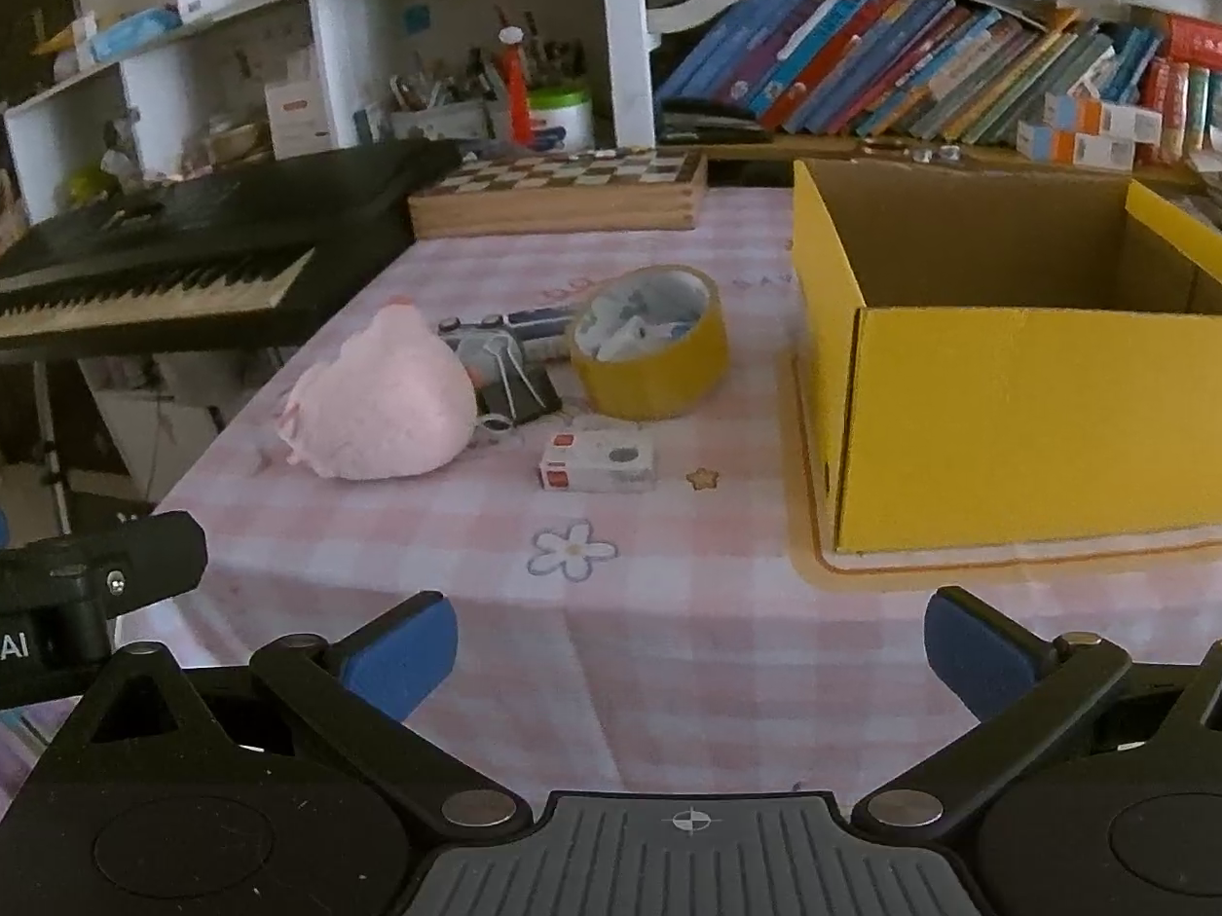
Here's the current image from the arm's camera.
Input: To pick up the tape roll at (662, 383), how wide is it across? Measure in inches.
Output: ~3.3 in
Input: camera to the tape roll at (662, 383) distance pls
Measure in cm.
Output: ~38.2 cm
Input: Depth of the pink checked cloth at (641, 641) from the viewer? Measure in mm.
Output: ~294 mm
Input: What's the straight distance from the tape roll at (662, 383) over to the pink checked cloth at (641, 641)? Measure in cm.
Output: ~14.3 cm
